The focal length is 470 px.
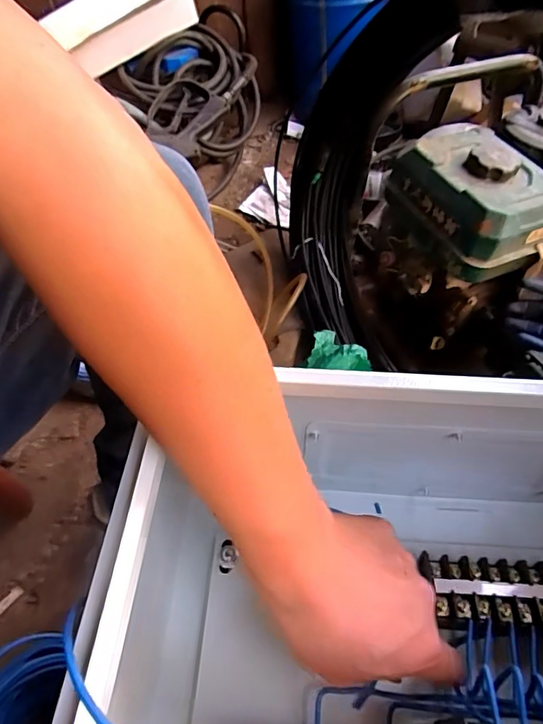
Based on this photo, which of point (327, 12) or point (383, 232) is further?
point (327, 12)

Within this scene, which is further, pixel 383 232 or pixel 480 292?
pixel 383 232

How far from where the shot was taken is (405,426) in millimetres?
326

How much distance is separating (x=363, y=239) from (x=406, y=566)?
2.653 feet

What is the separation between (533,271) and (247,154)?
0.82 m

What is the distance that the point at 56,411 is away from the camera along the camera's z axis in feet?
2.46

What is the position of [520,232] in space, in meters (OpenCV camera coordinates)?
(0.340, -0.178, 0.624)

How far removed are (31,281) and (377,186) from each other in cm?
101.1

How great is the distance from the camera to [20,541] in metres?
0.65

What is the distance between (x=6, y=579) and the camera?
63.1cm

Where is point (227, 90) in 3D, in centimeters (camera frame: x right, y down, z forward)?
(-9.0, -56.4, 93.3)

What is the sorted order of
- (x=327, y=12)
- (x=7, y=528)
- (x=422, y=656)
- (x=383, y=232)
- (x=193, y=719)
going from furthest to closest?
(x=327, y=12), (x=383, y=232), (x=7, y=528), (x=193, y=719), (x=422, y=656)

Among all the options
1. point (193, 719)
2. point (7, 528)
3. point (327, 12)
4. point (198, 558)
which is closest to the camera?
point (193, 719)

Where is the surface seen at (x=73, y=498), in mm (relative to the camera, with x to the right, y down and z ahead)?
(-281, 190, 688)

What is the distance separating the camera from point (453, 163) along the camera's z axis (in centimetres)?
67.5

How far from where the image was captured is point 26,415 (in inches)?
15.18

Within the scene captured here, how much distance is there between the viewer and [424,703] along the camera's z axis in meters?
0.32

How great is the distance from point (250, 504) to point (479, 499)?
0.926ft

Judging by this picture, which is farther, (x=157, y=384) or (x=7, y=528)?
(x=7, y=528)

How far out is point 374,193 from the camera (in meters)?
1.05

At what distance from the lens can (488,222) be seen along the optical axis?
609mm

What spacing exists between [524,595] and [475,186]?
519 mm

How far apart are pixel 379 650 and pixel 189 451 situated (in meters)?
0.15
